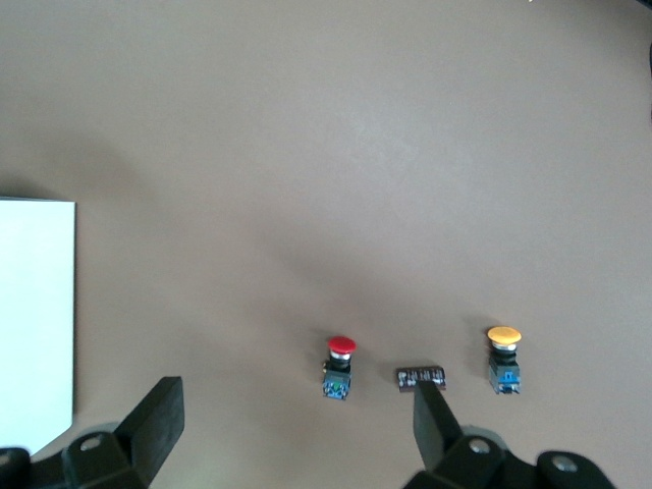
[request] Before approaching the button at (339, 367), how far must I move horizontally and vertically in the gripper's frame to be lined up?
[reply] right: 0.029 m; down: 0.143 m
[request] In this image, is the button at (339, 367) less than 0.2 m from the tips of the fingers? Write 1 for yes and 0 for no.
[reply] 0
